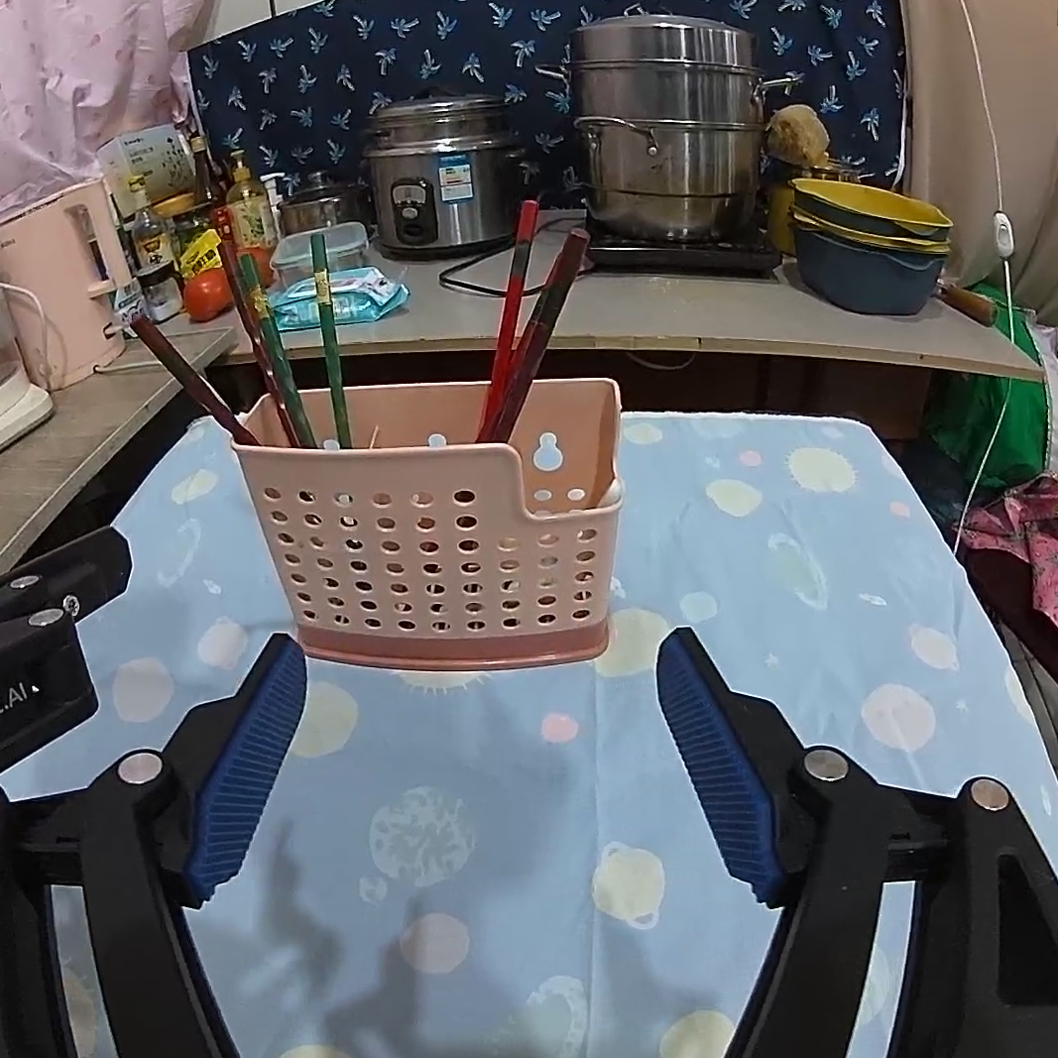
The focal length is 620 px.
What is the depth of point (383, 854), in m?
0.250
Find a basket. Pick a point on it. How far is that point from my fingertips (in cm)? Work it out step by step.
Where the fingertips would meet: pixel (487, 657), depth ≈ 12.9 cm
Basket: pixel (425, 548), depth ≈ 29.4 cm
Ahead = object depth - fingertip depth = 29.4 - 12.9 = 16.5 cm
Right of the fingertips ≈ -2.8 cm
Down from the fingertips ≈ -0.7 cm
Straight-line distance = √(ahead² + right² + down²) = √(16.5² + (-2.8)² + (-0.7)²) = 16.8 cm
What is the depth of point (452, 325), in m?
0.697
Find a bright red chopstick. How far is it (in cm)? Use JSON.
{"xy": [529, 208], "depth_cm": 27.3}
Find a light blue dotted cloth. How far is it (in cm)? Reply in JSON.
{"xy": [486, 902], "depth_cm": 22.8}
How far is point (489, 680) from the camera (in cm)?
32.8
